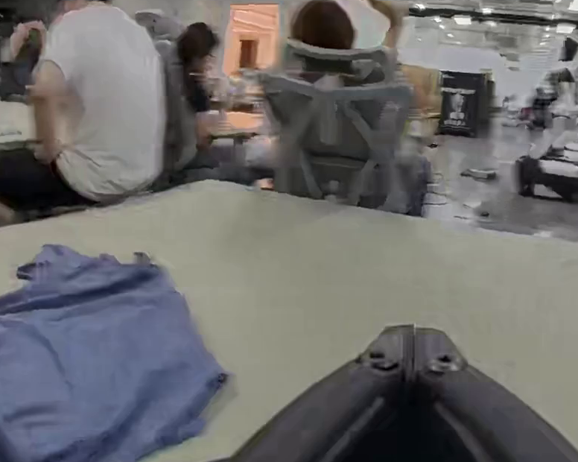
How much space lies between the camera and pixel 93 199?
1330 millimetres

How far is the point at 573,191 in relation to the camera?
10.227 feet

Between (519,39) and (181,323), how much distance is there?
7.764 m

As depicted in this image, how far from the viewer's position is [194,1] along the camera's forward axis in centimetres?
731.2

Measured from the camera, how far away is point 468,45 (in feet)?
22.142

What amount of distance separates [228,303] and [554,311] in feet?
2.013

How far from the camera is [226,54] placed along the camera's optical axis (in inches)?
300.53

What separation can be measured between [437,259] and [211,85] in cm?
136.3

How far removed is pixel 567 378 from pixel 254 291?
0.566m

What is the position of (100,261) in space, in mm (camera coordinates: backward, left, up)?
(-860, 397, -75)

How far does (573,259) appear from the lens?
921mm

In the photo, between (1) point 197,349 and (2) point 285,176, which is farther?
(2) point 285,176

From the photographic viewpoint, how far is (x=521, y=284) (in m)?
0.825

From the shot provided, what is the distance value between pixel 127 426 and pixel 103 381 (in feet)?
0.285

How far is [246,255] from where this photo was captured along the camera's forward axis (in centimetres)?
99.6

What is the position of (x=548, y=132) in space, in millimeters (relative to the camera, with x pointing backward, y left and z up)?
(-3261, -2339, 853)

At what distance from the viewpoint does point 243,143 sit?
2.006 meters

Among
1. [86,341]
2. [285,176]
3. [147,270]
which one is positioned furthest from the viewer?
[285,176]

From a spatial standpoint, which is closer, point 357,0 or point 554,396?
point 554,396

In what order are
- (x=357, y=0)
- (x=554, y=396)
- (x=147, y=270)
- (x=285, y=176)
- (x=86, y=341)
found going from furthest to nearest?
(x=285, y=176) > (x=357, y=0) > (x=147, y=270) > (x=86, y=341) > (x=554, y=396)

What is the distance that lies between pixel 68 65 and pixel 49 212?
0.464m

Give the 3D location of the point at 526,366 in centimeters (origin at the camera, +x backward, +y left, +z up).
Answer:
(-56.0, -34.0, -22.4)
